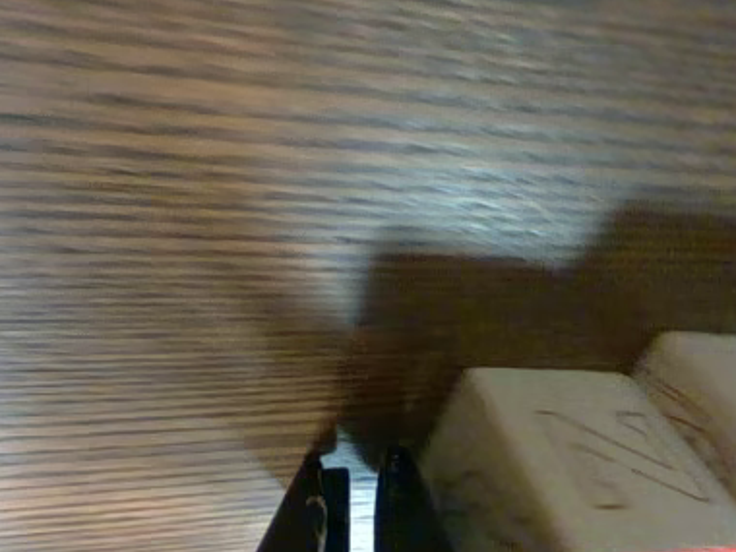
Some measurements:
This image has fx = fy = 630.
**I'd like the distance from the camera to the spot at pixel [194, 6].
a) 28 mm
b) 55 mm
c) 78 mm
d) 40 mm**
b

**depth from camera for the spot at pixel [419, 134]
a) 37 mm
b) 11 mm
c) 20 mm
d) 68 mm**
d

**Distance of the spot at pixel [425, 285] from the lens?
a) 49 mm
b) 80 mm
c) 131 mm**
b

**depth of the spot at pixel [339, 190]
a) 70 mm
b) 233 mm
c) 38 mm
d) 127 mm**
a

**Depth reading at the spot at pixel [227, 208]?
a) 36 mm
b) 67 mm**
b

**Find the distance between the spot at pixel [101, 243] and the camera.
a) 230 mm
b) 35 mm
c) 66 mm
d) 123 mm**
c

